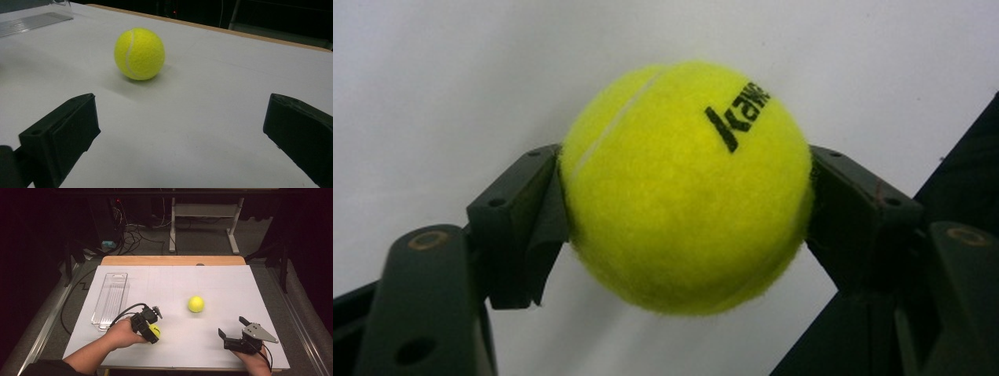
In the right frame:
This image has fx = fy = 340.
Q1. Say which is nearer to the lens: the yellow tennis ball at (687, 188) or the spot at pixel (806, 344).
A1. The yellow tennis ball at (687, 188)

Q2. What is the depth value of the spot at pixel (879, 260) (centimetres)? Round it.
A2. Approx. 8 centimetres

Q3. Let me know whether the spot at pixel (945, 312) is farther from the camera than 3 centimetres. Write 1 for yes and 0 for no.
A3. 1

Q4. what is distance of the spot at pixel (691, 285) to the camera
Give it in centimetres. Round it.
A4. Approx. 8 centimetres

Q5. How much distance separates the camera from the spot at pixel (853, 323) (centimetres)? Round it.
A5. Approx. 16 centimetres

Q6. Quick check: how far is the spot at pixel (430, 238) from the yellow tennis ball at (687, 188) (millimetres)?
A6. Approx. 56 millimetres

